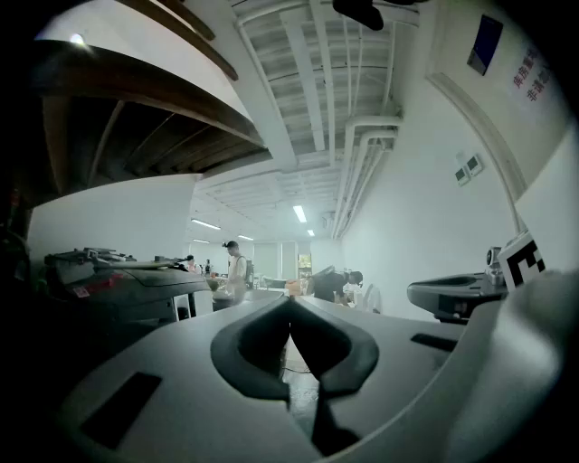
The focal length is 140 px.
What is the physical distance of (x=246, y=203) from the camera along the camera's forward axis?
3.467m

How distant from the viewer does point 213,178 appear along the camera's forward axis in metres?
1.965

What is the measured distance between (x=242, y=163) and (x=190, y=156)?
0.706 metres

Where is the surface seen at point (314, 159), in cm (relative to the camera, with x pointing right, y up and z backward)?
(33.7, 94.9, -170.2)

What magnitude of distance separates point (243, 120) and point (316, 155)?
99.6cm

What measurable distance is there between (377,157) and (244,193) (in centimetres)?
265.1

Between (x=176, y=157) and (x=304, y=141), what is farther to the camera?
(x=304, y=141)

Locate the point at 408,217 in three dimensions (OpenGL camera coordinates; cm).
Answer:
(125.9, 13.4, -117.5)

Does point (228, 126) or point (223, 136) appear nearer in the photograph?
point (228, 126)

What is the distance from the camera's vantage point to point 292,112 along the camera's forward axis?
1240 millimetres

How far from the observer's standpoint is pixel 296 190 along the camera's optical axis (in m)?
2.931

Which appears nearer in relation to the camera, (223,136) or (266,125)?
(223,136)

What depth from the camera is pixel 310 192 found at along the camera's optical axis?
9.897ft

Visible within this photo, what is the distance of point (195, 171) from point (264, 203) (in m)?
1.900

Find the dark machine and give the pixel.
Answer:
(118, 281)

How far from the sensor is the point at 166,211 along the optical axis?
4.916 feet

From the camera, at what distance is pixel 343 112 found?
46.91 inches

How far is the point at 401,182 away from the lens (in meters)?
1.225
